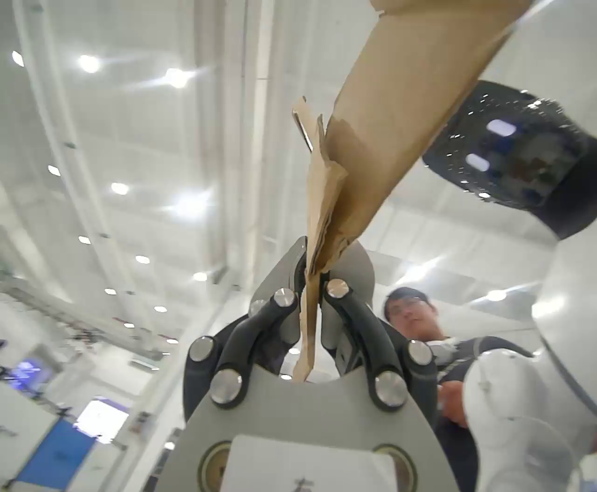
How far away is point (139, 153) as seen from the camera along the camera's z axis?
10.943 ft

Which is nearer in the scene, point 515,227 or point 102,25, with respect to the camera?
point 102,25

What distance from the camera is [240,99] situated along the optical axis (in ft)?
10.15

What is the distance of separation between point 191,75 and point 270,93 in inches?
41.76

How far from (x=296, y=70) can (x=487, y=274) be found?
4588mm

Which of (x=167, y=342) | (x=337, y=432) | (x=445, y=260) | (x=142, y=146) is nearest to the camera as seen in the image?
(x=337, y=432)

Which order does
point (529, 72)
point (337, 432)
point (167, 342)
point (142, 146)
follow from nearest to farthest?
point (337, 432)
point (529, 72)
point (142, 146)
point (167, 342)

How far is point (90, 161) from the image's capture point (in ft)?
10.88

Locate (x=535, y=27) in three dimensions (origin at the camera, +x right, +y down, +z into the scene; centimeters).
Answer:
(223.7, -207.6, 190.4)

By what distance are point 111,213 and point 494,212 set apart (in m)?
6.51

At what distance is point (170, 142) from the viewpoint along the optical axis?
324.9 cm

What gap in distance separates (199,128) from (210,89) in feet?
1.76

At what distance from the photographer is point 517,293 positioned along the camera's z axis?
12.540ft

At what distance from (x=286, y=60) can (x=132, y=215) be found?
366.1 centimetres

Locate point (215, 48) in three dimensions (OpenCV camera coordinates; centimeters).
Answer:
(-116.2, -242.2, 270.0)

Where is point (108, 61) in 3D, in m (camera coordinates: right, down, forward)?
(-2.628, -2.341, 2.648)

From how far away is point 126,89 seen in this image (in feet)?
9.34

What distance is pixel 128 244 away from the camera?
4.28 metres

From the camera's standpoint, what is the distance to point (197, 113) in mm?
3055

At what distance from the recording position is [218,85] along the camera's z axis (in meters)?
2.96

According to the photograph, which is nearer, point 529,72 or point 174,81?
point 529,72

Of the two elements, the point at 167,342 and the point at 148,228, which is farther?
the point at 167,342

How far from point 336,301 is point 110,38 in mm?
4343
